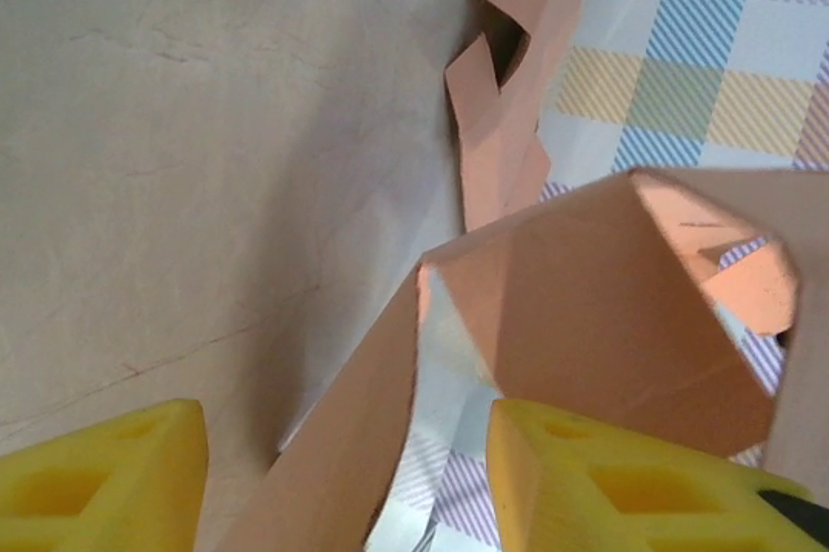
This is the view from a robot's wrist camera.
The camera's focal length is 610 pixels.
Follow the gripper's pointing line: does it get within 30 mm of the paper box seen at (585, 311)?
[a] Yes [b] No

b

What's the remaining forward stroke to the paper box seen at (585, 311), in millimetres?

23 mm.

